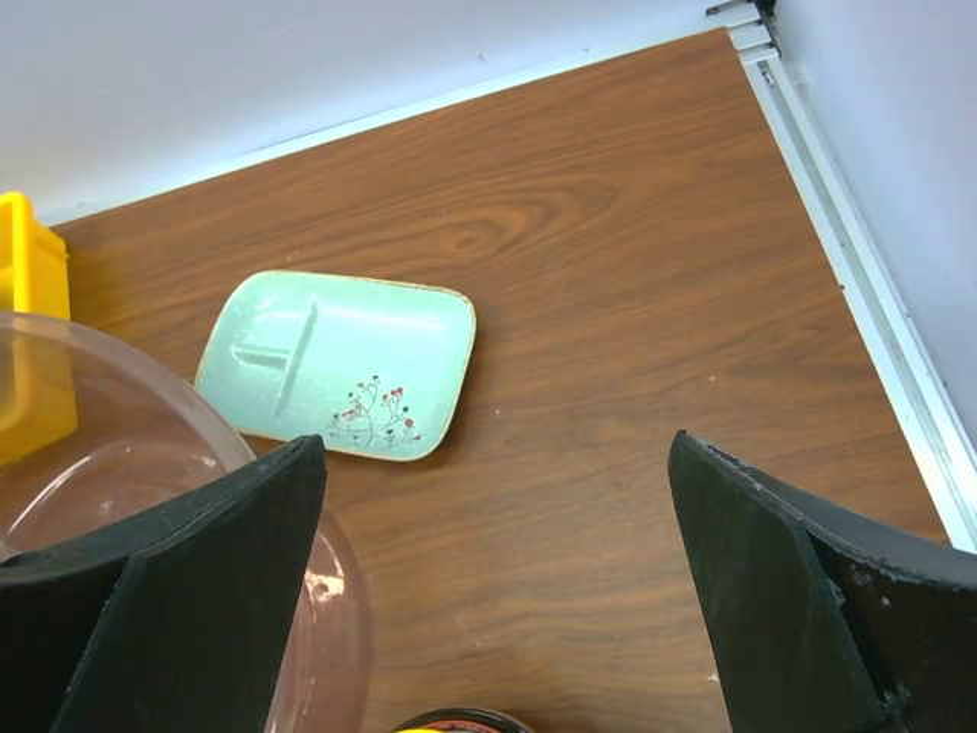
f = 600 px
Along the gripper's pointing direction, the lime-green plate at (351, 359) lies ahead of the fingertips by 22 cm.
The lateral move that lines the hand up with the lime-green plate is 11 cm left.
